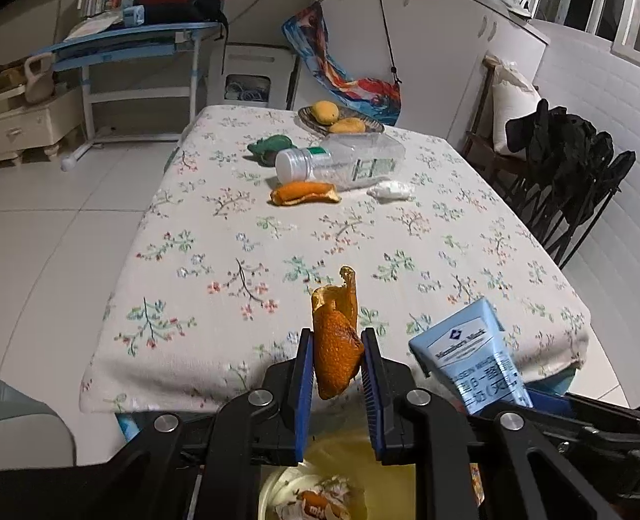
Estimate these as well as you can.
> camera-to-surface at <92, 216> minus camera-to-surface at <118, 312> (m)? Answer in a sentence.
The additional distance from the camera to the surface at <92, 216>, beyond the surface at <118, 312>, is 0.661 m.
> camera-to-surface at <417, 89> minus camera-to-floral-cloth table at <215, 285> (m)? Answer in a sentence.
The additional distance from the camera to the surface at <417, 89>, beyond the floral-cloth table at <215, 285>, is 0.992 m.
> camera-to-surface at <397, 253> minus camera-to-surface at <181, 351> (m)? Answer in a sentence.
The additional distance from the camera to the surface at <397, 253>, beyond the surface at <181, 351>, is 0.117 m.
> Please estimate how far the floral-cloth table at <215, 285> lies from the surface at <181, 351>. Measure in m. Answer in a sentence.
Taking depth into account, the floral-cloth table at <215, 285> and the surface at <181, 351> are 0.060 m apart.
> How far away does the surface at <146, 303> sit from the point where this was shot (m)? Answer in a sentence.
Along the camera's viewing axis, the surface at <146, 303> is 0.192 m out.
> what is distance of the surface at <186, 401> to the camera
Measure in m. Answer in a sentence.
In this image, the depth of the surface at <186, 401> is roughly 0.177 m.
